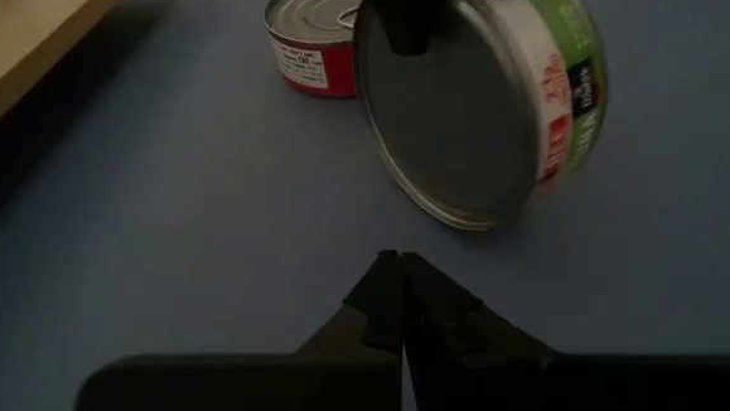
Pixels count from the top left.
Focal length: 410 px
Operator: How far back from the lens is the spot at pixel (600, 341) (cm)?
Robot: Roughly 13.0 cm.
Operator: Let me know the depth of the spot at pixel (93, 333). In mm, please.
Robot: Roughly 154 mm.
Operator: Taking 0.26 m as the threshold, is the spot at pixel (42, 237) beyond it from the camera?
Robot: No.
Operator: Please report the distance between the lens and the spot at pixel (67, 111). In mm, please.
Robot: Roughly 253 mm.
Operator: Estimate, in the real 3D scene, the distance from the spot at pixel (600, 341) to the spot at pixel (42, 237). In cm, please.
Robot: Roughly 23.4 cm.
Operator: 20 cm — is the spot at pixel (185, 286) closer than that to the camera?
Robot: Yes.
